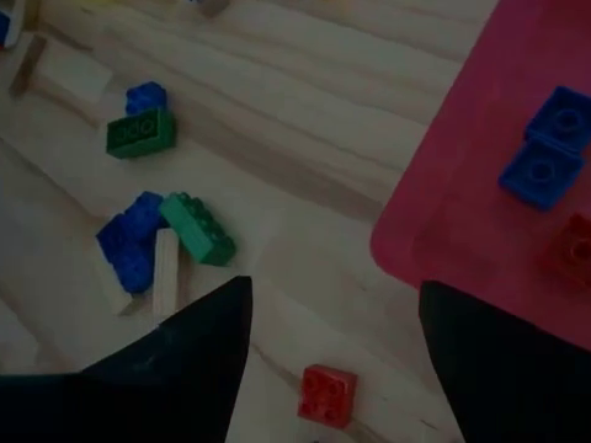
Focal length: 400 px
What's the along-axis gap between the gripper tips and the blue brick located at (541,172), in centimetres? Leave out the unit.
13.4
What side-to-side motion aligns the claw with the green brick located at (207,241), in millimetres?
left: 82
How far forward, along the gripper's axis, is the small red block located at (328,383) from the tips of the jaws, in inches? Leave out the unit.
4.4
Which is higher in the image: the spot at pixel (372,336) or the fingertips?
The fingertips
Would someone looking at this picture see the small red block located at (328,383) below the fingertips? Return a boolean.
True
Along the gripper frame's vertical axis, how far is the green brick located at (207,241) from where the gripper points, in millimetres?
down: 63
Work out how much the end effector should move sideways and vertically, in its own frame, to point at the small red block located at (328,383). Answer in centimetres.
right: 0.6; down: 13.4
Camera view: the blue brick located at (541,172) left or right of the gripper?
right
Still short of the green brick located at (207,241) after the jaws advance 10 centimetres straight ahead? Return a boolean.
True
